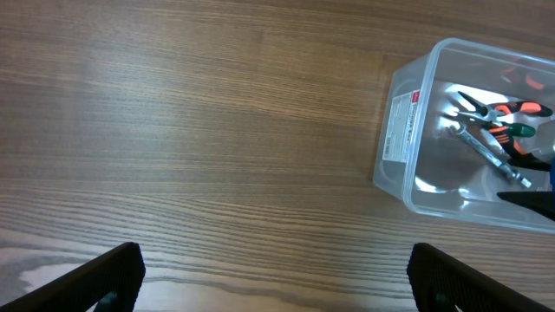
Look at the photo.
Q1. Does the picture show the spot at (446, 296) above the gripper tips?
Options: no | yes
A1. no

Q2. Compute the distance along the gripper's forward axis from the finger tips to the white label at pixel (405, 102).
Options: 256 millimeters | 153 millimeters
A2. 256 millimeters

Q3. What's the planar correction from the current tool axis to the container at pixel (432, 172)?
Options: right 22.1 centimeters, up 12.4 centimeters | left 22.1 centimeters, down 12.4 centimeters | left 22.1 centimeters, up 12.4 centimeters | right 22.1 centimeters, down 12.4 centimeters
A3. right 22.1 centimeters, down 12.4 centimeters

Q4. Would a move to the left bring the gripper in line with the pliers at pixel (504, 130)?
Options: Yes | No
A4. No

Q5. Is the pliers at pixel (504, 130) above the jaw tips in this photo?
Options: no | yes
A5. yes

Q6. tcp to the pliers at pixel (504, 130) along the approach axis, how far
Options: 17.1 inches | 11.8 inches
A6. 11.8 inches

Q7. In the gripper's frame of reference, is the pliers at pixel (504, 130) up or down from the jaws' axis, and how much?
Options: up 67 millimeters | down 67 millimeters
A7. down 67 millimeters

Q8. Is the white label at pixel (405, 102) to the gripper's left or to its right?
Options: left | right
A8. right

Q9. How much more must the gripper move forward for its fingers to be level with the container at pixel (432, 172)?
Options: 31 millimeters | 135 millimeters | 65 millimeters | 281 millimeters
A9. 281 millimeters

